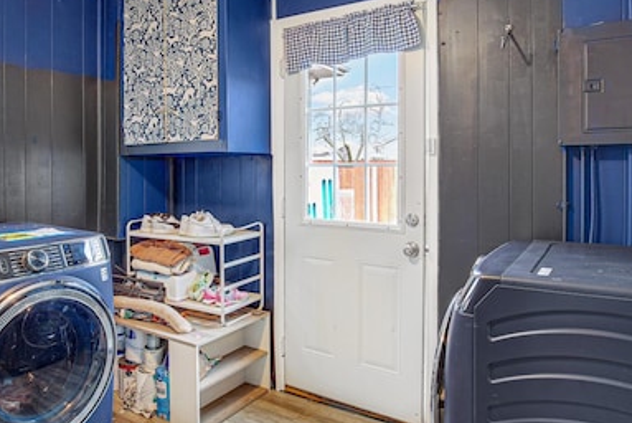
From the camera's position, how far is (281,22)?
261 cm

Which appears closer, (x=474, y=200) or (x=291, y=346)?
(x=474, y=200)

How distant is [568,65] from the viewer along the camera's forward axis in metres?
1.89

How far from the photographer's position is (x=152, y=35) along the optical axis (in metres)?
2.56

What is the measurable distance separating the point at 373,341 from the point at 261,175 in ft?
3.46

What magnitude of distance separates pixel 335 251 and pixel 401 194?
1.53 ft

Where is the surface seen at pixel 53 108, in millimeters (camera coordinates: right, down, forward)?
(-1483, -582, 2589)

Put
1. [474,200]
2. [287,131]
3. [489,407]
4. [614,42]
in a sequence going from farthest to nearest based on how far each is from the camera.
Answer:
[287,131] > [474,200] > [614,42] > [489,407]

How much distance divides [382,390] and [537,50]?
1.72 metres

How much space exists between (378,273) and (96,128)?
1855 mm

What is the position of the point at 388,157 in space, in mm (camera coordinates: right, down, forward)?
(347, -270, 2409)

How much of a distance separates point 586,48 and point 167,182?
2.37 m

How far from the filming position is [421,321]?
94.1 inches

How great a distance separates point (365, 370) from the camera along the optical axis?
2553 mm

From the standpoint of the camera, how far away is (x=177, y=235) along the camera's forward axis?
258 cm

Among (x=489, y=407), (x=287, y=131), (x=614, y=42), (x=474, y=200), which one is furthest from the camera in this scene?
(x=287, y=131)

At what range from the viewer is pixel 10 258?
1.68 meters

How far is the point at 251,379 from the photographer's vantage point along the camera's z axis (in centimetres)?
285

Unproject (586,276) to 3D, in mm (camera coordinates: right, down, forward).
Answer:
(684, 160, 1326)

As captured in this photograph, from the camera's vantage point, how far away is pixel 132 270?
266 centimetres

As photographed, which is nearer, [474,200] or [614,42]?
[614,42]

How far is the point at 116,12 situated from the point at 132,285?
161cm

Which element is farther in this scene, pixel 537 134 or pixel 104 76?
pixel 104 76
